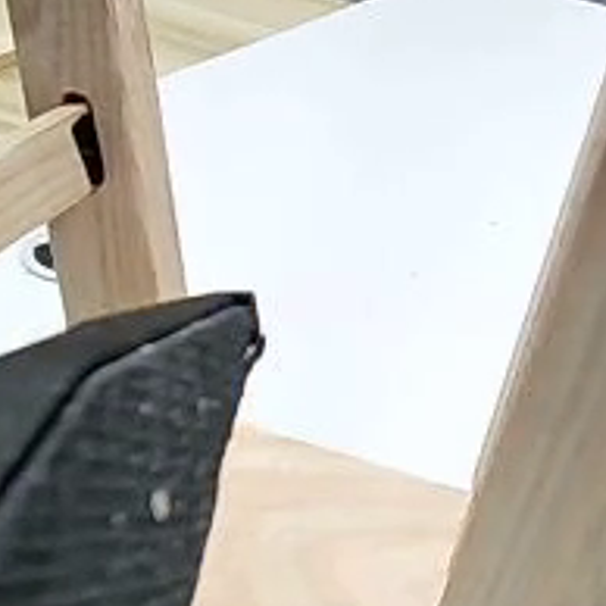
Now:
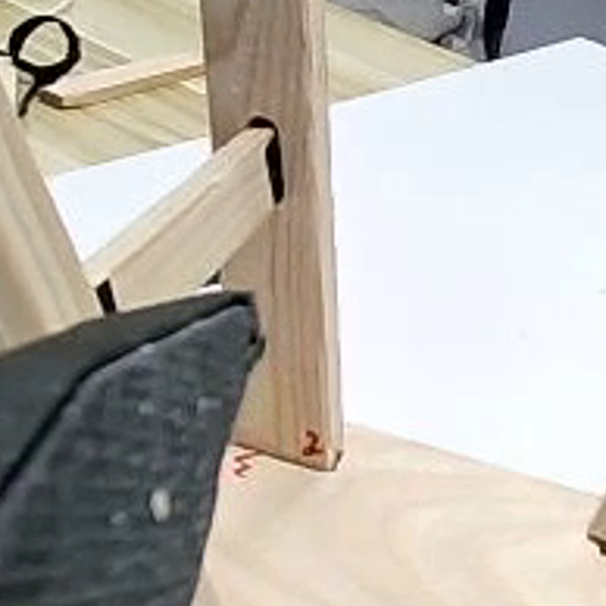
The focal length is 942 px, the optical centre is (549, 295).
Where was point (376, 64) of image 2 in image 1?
[251, 18]
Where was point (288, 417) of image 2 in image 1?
hidden
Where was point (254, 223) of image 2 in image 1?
[67, 199]
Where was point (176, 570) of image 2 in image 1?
on the gripper
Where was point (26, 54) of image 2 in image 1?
out of view
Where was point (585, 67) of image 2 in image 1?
out of view
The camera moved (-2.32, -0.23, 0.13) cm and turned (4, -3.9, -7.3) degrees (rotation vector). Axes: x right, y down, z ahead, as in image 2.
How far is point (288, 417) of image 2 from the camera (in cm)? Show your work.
Same point in image 1: hidden, so can't triangulate
Depth by eye ≈ 32.4 cm
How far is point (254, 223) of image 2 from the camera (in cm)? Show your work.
Same point in image 1: (67, 199)
Lens distortion: small
With the camera's turn undone = (67, 199) rotated by (-4, 3.9, 7.3) degrees = (159, 213)
Disparity in x = 159 − 254 = -95 px
Pixels from centre = 159 − 549 = -390 px
Depth = (focal length × move right − pixels from centre × move ahead) ÷ disparity = (942 × (-2.32) − (-390) × 0.13) ÷ (-95) = (-2185.44 − (-50.7)) ÷ (-95) = -2134.74 ÷ (-95) = 22.5 cm
